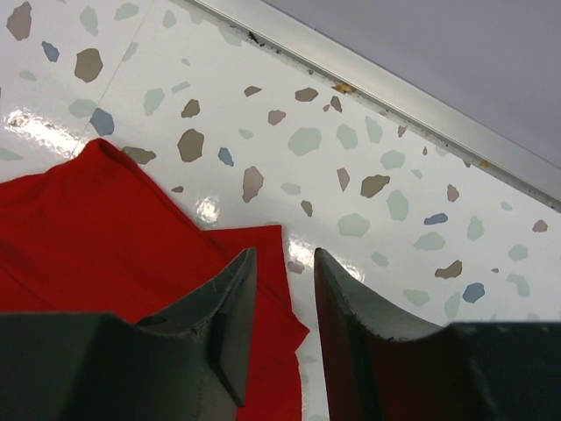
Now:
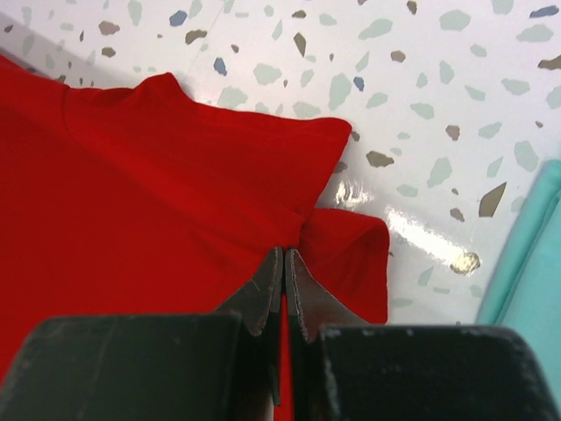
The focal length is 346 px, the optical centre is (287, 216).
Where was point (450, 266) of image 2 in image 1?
out of view
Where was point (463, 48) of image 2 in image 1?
[364, 257]
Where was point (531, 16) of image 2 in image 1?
[425, 223]
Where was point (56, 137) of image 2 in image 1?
out of view
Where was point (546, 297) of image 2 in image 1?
out of view
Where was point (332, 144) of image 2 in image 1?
hidden
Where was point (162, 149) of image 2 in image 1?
out of view
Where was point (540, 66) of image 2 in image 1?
[436, 275]
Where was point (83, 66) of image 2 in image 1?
out of view
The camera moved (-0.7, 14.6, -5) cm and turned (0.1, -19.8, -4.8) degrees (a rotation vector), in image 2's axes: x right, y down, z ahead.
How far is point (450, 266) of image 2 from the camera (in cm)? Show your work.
Match in image 1: out of view, so can't triangulate
Depth by eye ≈ 23.3 cm
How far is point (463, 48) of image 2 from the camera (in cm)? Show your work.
Match in image 1: (364, 257)
Lens distortion: small
Corrected for the turn = (364, 257) rotated by (-0.1, 19.8, 4.8) degrees = (501, 277)
Parallax in y = 277 − 48 = 229 px
Pixels from centre = 277 − 216 = 61 px
Depth = (focal length × move down − pixels from centre × move ahead) / parallax = (346 × 14.6 − 61 × (-5)) / 229 = (5051.6 − (-305)) / 229 = 5356.6 / 229 = 23.4 cm
